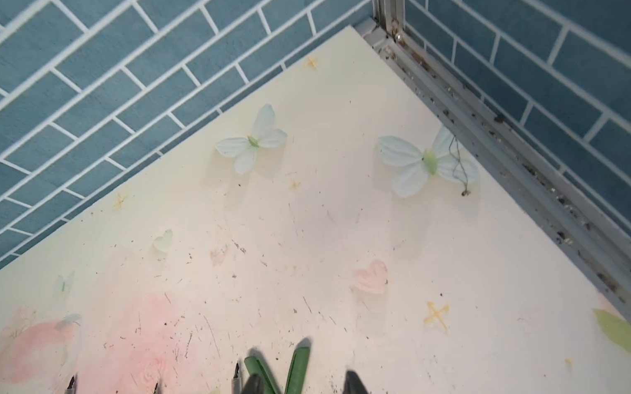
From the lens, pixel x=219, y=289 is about 34 cm away.
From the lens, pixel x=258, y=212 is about 37 cm away.
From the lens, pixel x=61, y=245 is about 47 cm away.
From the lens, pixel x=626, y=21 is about 22 cm away.
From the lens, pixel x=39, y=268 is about 46 cm away.
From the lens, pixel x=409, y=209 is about 32 cm away.
